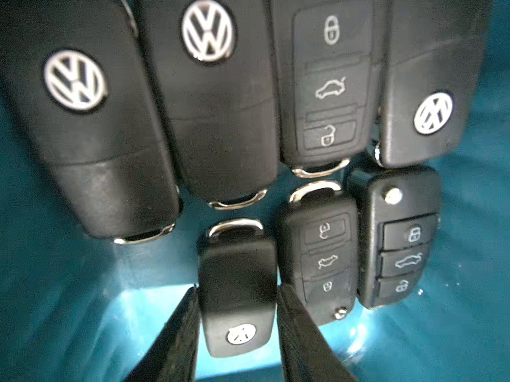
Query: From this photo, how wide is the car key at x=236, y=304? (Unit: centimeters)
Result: 3.0
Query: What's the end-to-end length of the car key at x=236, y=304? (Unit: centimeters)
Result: 5.7
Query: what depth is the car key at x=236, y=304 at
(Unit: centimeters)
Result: 8.7
